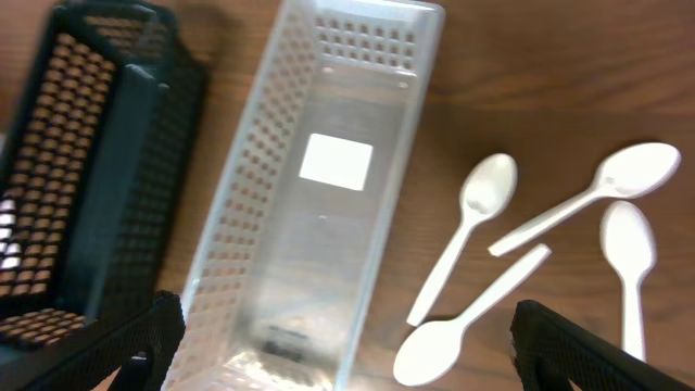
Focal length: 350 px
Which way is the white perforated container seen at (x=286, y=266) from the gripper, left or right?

Left.

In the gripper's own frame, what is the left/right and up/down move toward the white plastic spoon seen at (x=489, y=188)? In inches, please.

5 in right, 2 in down.

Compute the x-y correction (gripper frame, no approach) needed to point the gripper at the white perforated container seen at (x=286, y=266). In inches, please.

2 in left, 5 in down.

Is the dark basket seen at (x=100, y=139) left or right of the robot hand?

Left.

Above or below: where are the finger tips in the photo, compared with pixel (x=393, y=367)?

Above.

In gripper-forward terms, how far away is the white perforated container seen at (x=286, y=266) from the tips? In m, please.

About 0.20 m.

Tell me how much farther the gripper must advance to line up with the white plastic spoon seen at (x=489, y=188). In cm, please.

About 21 cm.

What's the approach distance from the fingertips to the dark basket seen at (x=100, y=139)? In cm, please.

About 29 cm.

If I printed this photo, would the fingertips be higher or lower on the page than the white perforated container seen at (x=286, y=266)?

Lower.

